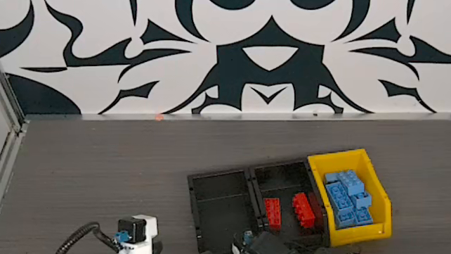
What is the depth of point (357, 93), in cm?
125.1
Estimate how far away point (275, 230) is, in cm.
103.4
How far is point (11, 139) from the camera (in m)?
1.269
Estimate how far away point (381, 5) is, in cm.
107.9
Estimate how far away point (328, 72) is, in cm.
120.4
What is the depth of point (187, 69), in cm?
117.7
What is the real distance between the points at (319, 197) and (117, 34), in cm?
53.8
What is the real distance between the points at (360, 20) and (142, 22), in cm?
44.8
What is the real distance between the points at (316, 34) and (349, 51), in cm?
8.8
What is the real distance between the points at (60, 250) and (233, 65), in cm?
70.3
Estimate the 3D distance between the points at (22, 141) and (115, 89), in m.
0.251
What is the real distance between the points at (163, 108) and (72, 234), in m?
0.714
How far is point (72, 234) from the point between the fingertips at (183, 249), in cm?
26.9
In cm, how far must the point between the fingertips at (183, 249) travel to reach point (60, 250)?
27.7
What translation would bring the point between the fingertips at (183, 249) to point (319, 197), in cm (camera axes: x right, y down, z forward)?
23.6, -7.4, 17.5
